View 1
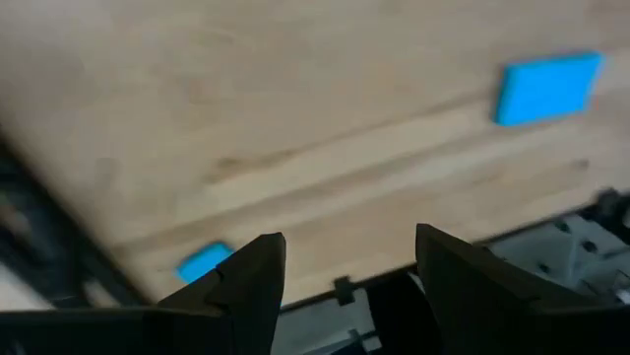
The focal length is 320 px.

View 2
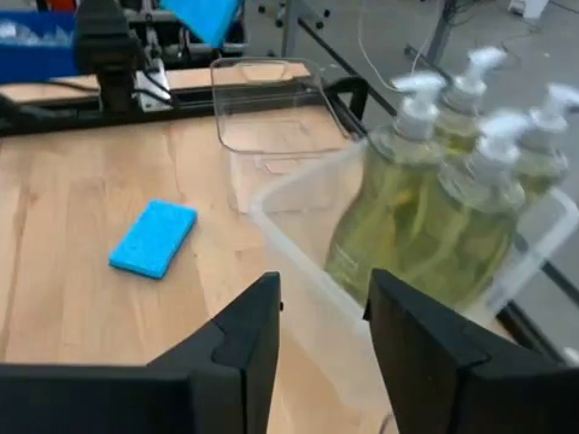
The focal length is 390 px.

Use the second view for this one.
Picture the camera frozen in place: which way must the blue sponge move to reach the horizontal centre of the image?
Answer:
Right
